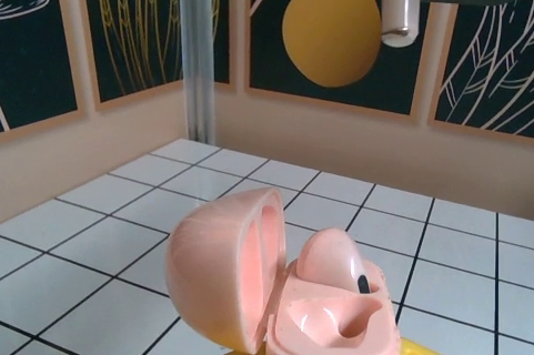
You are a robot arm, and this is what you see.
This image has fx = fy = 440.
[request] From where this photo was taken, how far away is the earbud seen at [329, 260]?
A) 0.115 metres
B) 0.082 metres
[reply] B
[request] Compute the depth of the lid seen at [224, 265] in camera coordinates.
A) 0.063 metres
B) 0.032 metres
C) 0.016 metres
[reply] A
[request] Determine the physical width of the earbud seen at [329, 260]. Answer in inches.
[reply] 0.5 inches.
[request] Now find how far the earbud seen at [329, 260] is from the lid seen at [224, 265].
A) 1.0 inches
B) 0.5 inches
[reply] A
